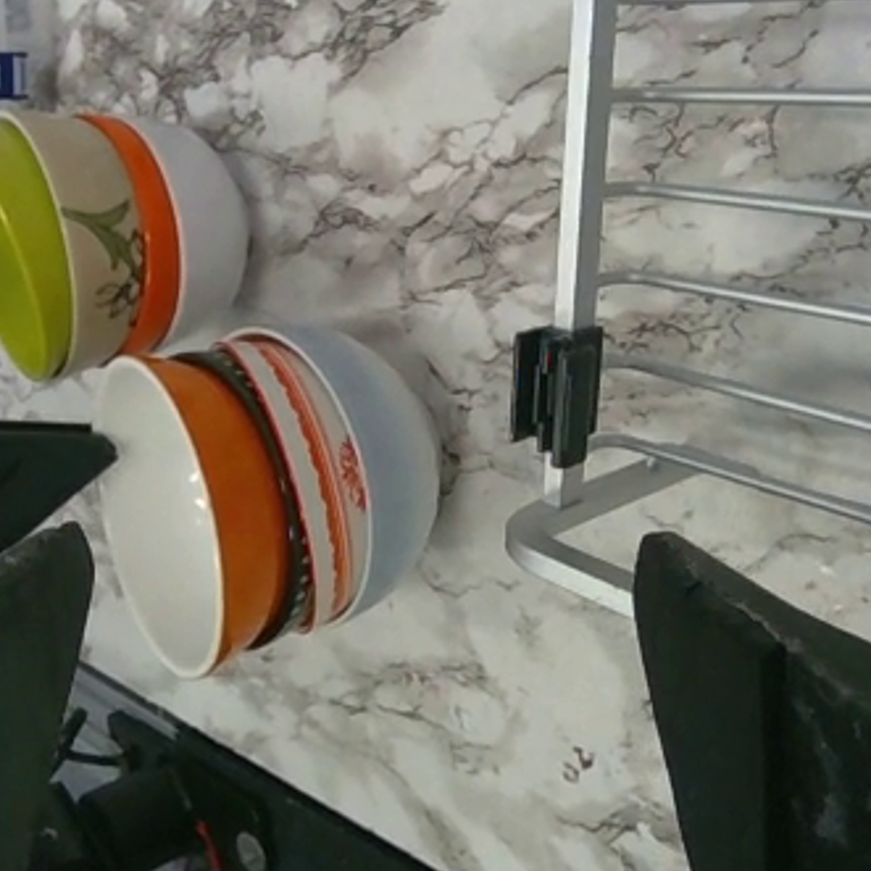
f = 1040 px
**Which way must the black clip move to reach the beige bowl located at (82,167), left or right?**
left

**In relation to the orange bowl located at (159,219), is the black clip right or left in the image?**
right

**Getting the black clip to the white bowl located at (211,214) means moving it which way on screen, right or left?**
left

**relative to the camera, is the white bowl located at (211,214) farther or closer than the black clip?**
farther

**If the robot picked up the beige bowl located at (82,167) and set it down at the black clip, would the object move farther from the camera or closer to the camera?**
closer

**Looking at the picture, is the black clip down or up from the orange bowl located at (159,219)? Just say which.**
down

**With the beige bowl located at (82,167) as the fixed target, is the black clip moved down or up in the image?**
up

